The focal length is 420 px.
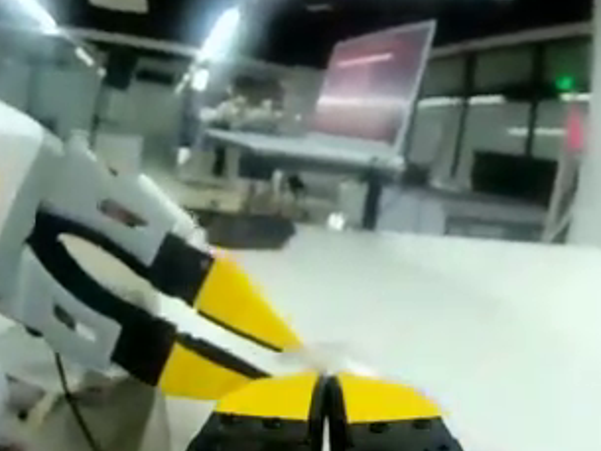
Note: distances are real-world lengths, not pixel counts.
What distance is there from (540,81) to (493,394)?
398.7cm

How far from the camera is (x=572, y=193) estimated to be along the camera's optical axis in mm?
2446

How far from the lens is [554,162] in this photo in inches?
100.69

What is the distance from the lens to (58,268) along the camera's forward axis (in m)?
0.151

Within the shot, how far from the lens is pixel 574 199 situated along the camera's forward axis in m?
2.434

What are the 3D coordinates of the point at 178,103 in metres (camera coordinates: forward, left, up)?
(4.560, 1.431, 1.393)

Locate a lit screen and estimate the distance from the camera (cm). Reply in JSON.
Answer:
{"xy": [377, 75], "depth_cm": 73.9}

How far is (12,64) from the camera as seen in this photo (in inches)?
154.23

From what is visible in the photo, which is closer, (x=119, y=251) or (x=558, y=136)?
(x=119, y=251)

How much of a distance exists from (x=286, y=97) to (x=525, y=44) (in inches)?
105.10

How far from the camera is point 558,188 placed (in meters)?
2.454

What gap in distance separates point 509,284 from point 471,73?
13.735 feet

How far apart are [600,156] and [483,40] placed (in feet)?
7.317

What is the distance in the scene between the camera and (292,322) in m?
0.306

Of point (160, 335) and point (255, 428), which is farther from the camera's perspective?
point (160, 335)

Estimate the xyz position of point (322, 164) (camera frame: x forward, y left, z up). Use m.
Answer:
(0.618, -0.032, 0.091)

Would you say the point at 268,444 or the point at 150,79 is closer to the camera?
the point at 268,444

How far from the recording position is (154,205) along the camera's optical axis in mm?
156
